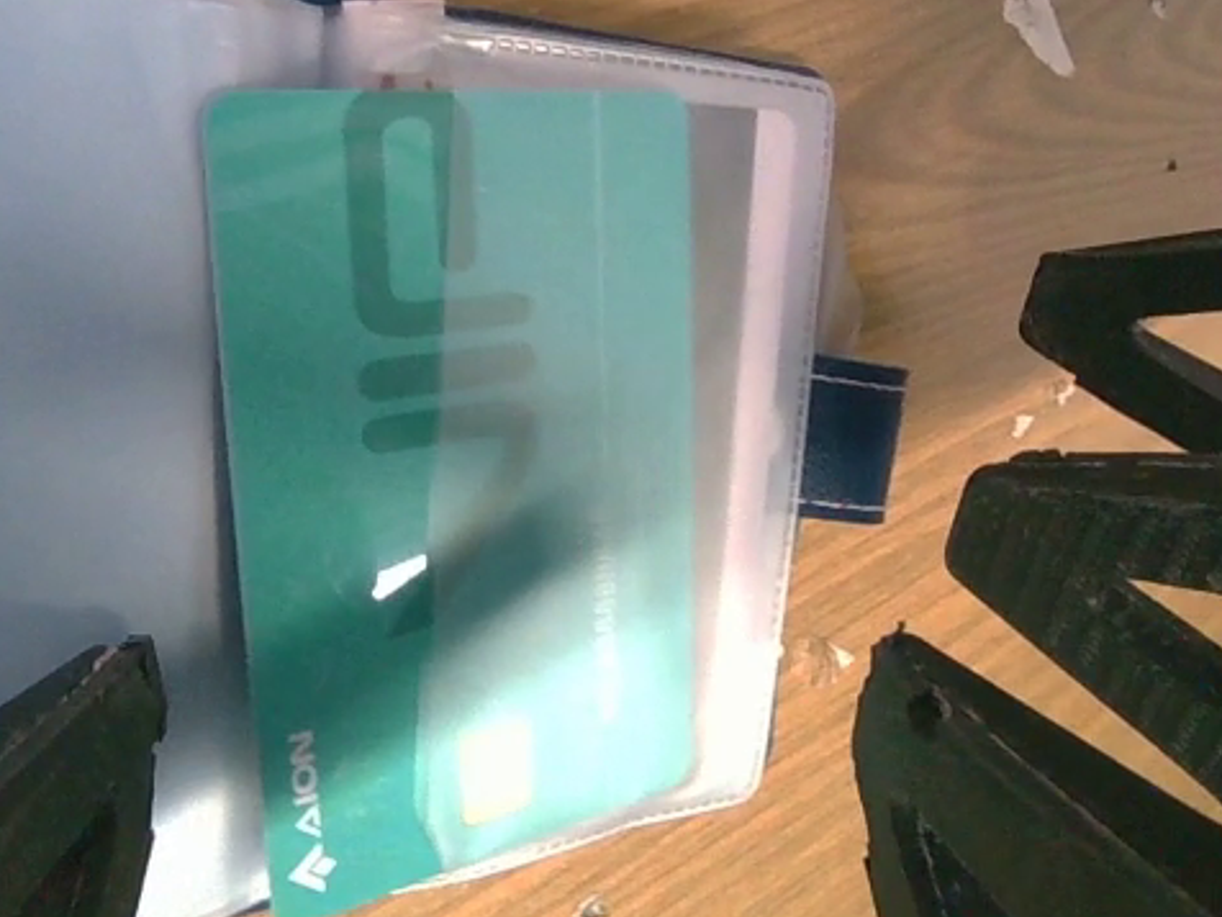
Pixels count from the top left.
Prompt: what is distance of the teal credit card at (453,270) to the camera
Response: Somewhere near 104 mm.

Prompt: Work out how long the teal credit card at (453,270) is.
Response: Looks like 85 mm.

